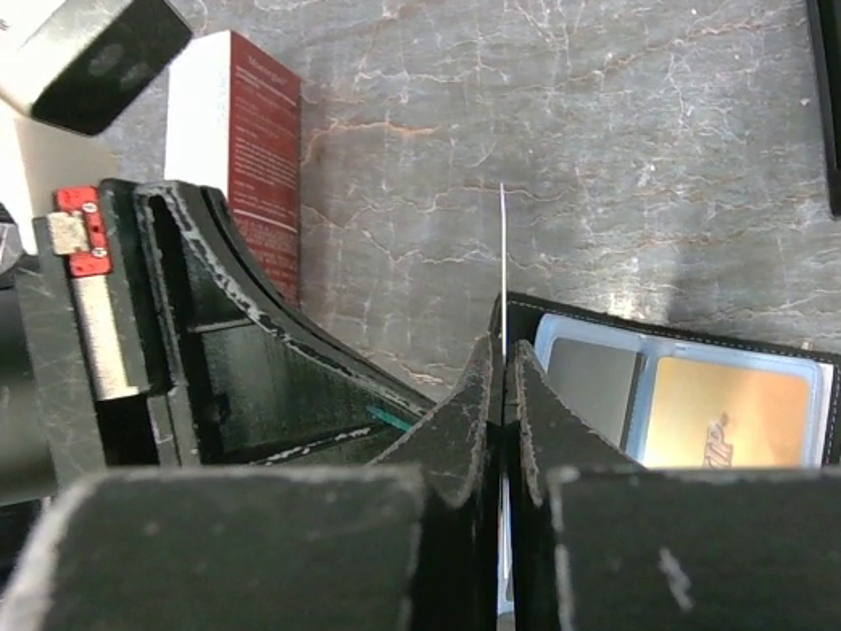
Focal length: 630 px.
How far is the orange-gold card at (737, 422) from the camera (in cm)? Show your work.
True size ~ 5.5 cm
Edges: (652, 410), (806, 432)
Size in pixels = sqrt((806 - 652)**2 + (432 - 410)**2) = 156 px
Distance from the camera = focal length * true size / size in pixels = 630 * 5.5 / 156 = 22.2 cm
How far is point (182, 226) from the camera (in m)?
0.153
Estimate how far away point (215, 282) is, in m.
0.163
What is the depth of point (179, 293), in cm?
15.8
